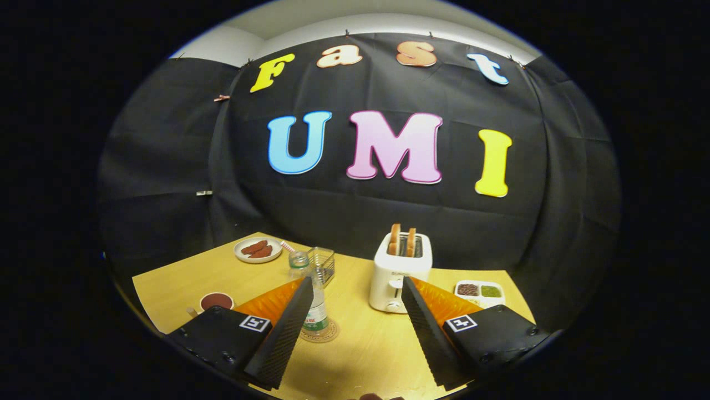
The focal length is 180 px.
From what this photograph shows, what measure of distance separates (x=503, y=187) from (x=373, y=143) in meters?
0.538

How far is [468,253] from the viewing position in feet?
1.960

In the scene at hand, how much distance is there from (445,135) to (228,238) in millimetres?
1420

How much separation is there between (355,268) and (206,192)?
1.151 meters

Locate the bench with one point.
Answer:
(355,355)

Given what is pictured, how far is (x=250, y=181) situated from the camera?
85.5 cm

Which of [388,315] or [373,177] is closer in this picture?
[388,315]

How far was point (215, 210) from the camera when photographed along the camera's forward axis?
97.2 centimetres

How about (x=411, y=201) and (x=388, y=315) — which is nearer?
(x=388, y=315)

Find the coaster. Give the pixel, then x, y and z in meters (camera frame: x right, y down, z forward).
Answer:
(320, 333), at (-0.072, 0.271, 0.256)

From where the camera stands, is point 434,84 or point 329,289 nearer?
point 329,289

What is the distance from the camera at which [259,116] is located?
768 mm

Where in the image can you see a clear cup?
(299,263)

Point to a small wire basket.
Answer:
(323, 263)

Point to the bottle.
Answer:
[314,303]

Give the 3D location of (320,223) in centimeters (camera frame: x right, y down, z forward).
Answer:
(-16.3, 7.9, 75.6)

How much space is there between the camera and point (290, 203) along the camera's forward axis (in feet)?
2.586

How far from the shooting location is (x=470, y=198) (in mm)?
566

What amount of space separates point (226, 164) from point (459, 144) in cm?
127.3

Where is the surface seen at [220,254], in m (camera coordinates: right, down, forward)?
(-0.600, 0.231, 0.592)

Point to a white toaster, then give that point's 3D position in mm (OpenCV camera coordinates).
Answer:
(400, 271), at (78, 137, 316)

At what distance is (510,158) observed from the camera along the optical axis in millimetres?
496

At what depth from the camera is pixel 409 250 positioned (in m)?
0.374
